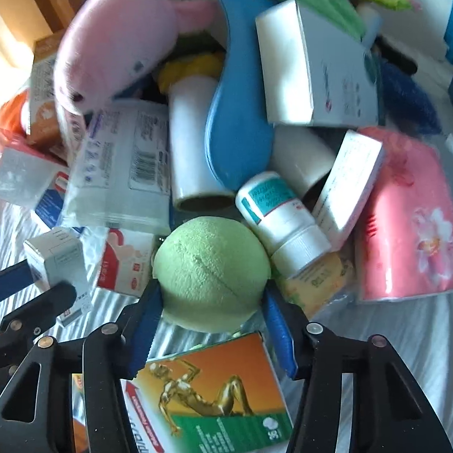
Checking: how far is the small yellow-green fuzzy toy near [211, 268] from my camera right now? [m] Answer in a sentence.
The depth of the small yellow-green fuzzy toy near [211, 268] is 0.105 metres.
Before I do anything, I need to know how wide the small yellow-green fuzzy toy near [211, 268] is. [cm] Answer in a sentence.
The physical width of the small yellow-green fuzzy toy near [211, 268] comes out to 5.8 centimetres.
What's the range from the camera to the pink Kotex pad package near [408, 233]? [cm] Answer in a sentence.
Looking through the camera, the pink Kotex pad package near [408, 233] is about 9.5 centimetres away.
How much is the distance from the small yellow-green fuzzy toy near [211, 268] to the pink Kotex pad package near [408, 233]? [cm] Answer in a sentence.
From the small yellow-green fuzzy toy near [211, 268] to the pink Kotex pad package near [408, 233] it is 11.4 centimetres.
